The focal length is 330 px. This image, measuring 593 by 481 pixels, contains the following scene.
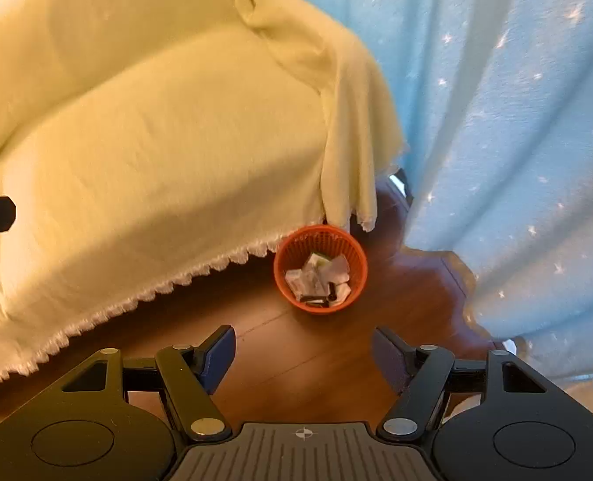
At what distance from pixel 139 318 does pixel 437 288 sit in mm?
865

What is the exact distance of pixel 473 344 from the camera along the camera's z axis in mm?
795

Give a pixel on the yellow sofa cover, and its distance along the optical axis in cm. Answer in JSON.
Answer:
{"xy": [138, 135], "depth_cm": 61.9}

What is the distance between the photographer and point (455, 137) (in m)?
0.463

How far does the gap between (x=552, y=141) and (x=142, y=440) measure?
54.0cm

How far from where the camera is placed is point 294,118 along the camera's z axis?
0.615 m

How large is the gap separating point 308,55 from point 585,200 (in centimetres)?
56.9

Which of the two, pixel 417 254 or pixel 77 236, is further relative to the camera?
pixel 417 254

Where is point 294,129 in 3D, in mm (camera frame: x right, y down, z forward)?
(-6, -215, 607)

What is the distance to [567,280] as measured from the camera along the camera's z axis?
403 millimetres

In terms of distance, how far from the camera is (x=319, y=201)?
73.7cm

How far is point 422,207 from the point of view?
671 millimetres

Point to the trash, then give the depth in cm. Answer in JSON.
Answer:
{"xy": [321, 277], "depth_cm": 81.2}

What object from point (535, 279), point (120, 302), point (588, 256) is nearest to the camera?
point (588, 256)

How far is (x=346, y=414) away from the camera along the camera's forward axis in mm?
737

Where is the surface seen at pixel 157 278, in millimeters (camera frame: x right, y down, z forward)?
(-327, 88, 716)

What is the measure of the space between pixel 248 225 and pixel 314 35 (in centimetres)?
41.6

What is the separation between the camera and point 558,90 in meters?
0.271
